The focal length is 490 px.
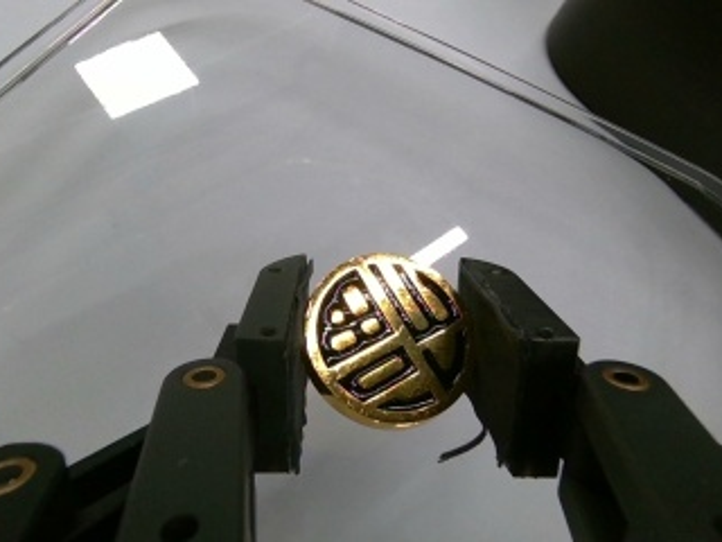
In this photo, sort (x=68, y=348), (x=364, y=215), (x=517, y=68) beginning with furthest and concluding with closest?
(x=517, y=68) > (x=364, y=215) > (x=68, y=348)

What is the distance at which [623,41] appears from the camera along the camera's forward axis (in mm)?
204

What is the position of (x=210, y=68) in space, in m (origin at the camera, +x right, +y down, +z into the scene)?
(-0.059, -0.079, 0.190)

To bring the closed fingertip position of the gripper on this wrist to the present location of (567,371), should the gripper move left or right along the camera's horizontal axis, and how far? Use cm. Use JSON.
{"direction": "right", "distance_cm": 2.6}

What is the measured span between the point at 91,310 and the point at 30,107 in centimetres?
8.1

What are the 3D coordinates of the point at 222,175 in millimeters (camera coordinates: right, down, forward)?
(-49, -34, 171)

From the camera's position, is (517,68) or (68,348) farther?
(517,68)

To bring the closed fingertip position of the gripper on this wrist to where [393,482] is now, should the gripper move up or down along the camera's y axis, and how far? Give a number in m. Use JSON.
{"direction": "down", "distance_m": 0.054}

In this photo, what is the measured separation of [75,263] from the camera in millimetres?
146

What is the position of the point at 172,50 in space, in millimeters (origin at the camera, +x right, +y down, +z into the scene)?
(-74, -87, 189)

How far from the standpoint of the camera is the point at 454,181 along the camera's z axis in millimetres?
193

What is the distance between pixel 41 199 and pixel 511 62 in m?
0.205

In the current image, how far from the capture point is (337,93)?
199 millimetres

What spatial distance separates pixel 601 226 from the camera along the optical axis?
0.660 ft

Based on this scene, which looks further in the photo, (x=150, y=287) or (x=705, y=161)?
(x=705, y=161)

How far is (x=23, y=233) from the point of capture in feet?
0.481

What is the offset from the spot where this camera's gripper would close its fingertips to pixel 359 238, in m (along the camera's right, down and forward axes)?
(-0.005, -0.019, 0.059)

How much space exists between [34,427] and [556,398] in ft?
0.424

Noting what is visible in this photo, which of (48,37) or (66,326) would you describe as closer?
(66,326)

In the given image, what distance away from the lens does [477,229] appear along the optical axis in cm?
18.6

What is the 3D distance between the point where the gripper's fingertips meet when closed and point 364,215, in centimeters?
6.9

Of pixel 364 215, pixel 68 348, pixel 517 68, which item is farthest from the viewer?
pixel 517 68

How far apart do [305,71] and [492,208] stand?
94 mm

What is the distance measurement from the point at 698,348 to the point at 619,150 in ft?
0.300

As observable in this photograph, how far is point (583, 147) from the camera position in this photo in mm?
219

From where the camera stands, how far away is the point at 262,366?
74mm

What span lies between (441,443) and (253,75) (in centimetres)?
15.3
